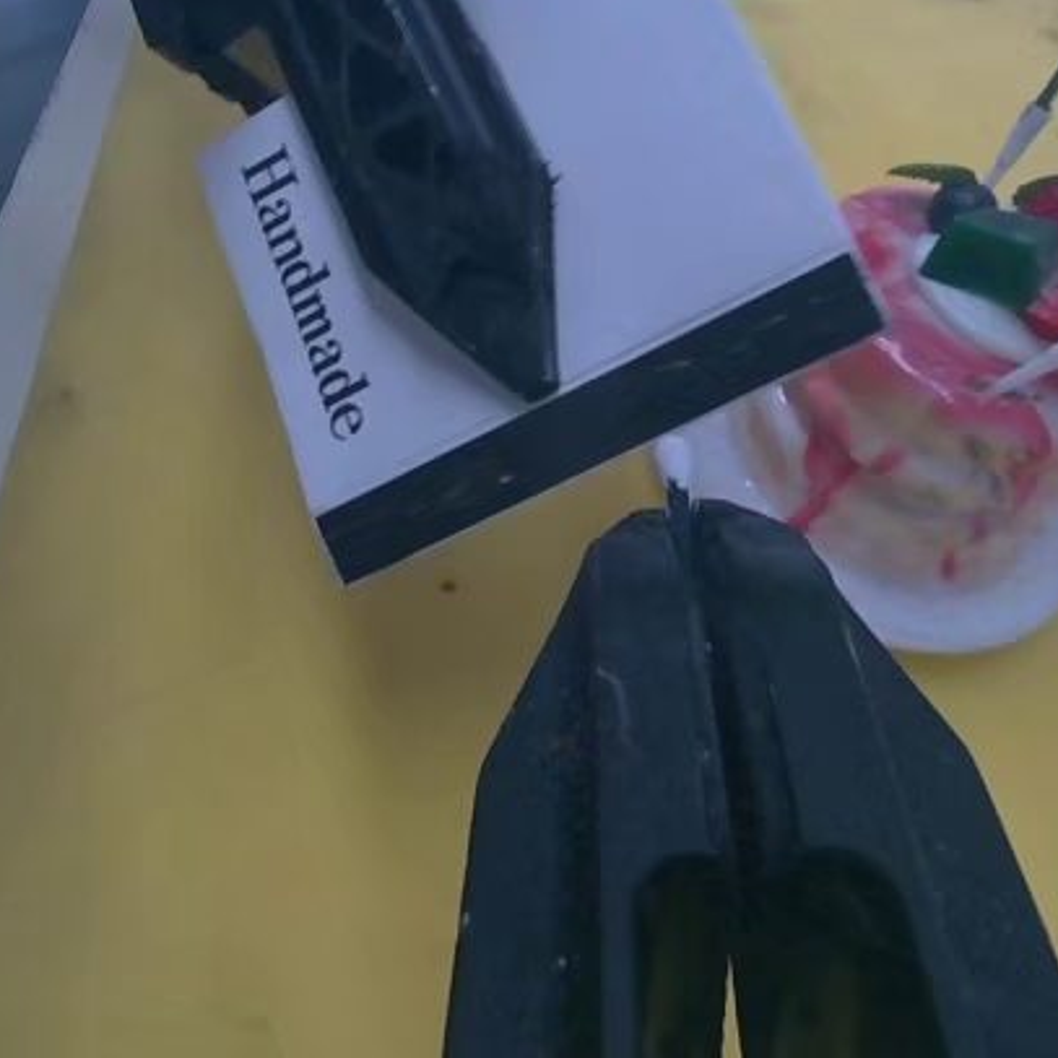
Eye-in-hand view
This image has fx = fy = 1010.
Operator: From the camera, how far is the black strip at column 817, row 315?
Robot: 11.6cm
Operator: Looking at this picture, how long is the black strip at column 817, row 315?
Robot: 7.5cm
